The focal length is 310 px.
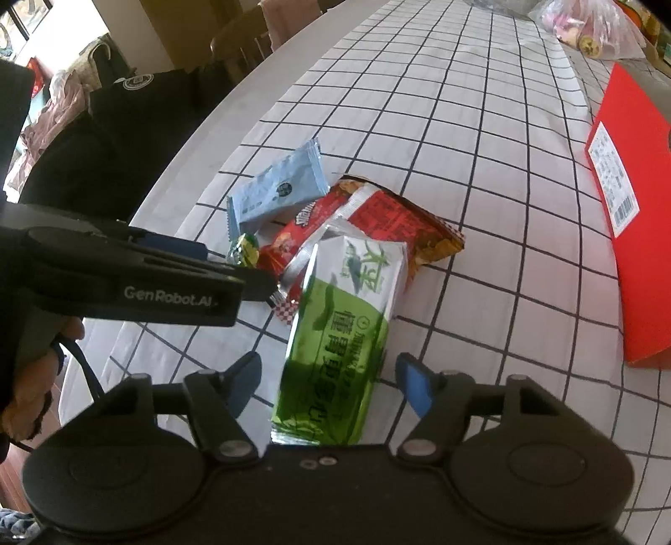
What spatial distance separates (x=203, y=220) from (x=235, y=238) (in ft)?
0.193

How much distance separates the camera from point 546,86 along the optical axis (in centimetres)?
25.2

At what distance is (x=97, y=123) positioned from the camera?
44.6 cm

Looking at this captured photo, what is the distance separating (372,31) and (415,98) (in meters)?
0.239

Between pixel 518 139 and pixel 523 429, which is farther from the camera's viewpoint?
pixel 518 139

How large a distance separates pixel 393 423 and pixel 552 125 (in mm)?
310

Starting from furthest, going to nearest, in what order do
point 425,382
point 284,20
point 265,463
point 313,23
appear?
1. point 284,20
2. point 313,23
3. point 425,382
4. point 265,463

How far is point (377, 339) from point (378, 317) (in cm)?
1.0

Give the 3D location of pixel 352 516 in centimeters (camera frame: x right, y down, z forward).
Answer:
(0.4, 3.7, 4.0)

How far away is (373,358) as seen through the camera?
139mm

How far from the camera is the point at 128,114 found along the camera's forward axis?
47.2 centimetres

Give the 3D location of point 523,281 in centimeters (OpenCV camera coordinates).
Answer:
(12.2, -0.2, 17.0)

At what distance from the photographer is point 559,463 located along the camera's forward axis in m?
0.042

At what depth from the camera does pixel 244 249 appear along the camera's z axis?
18.8cm

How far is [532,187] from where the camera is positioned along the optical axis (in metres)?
0.198

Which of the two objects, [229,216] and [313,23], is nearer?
[229,216]

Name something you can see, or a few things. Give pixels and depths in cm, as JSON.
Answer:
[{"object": "green pack", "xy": [342, 344], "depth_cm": 14.3}]

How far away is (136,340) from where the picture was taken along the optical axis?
0.206 meters
